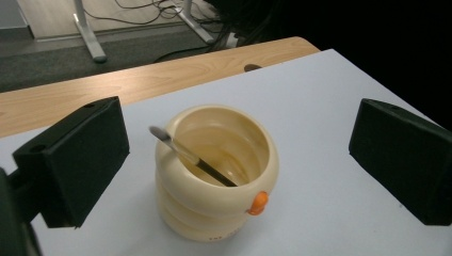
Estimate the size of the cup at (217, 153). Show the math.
Real size ≈ 12.4 cm
Edge pixels: (217, 105), (217, 240)
Size in pixels = 240 − 105 = 135 px
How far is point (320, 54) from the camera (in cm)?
55.8
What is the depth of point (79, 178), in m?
0.063
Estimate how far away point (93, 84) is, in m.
0.351
